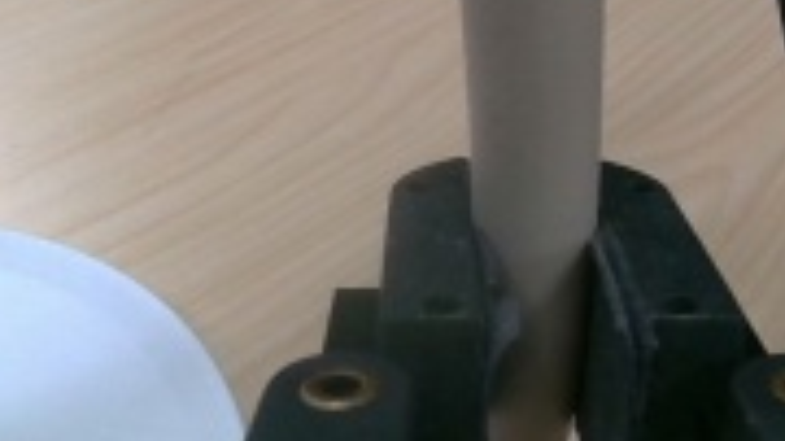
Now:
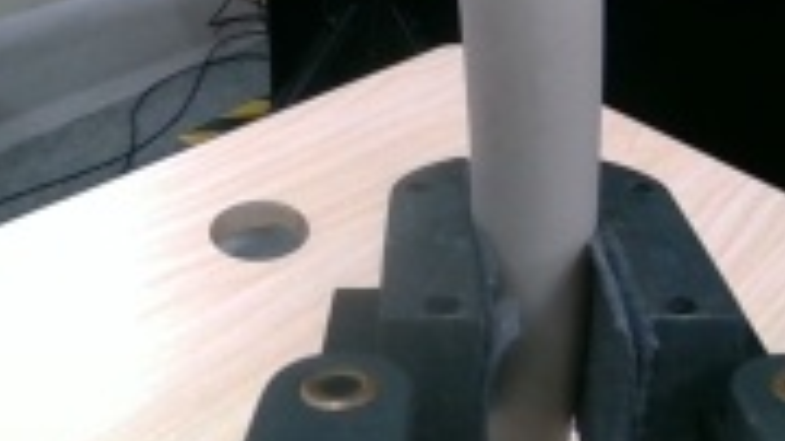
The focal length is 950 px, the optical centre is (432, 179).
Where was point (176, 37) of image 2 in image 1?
out of view
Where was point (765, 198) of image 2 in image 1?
out of view
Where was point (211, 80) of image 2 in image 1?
out of view
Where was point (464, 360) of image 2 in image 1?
on the gripper
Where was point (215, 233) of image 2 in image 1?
out of view
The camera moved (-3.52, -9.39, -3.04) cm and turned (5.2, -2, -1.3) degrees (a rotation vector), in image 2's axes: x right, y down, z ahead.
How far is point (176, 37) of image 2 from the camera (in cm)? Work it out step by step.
Same point in image 1: out of view, so can't triangulate
Depth ≈ 200.6 cm
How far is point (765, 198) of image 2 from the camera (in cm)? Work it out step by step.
Same point in image 1: out of view, so can't triangulate
Depth ≈ 54.6 cm
